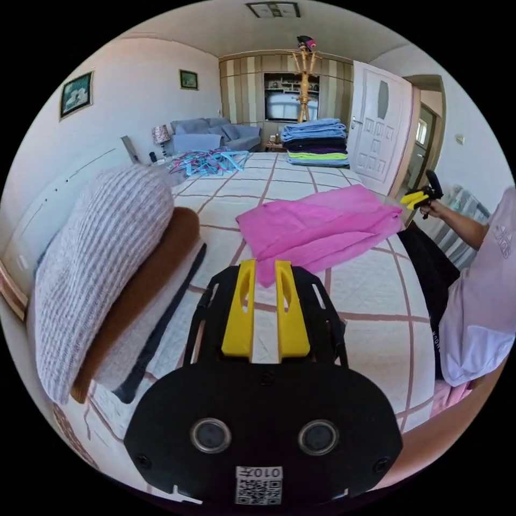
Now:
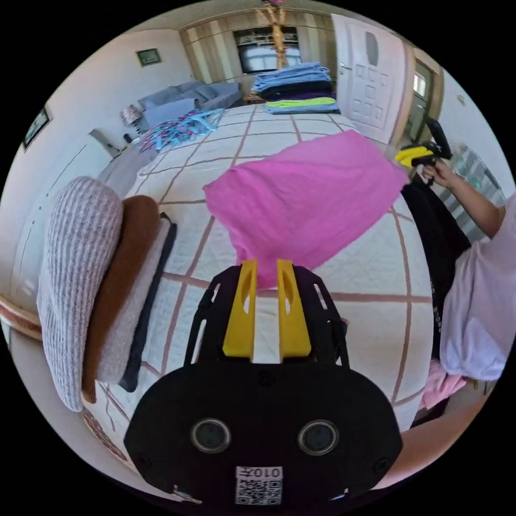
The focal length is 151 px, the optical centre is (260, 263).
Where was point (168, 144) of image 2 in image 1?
[197, 172]
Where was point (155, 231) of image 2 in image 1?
[192, 243]
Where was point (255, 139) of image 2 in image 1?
[278, 184]
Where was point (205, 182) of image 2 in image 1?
[234, 214]
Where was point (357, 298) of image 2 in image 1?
[367, 318]
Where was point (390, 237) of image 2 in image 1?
[391, 271]
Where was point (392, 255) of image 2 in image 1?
[393, 285]
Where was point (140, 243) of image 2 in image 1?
[179, 249]
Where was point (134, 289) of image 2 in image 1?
[162, 291]
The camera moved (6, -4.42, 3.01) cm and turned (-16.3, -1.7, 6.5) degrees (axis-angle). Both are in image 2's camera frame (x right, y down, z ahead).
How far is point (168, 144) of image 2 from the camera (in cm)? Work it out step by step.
Match in image 1: (197, 172)
Lens distortion: too large to triangulate
Estimated depth ≈ 57.4 cm
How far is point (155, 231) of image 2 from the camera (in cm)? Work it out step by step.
Match in image 1: (192, 243)
Lens distortion: too large to triangulate
Estimated depth ≈ 23.8 cm
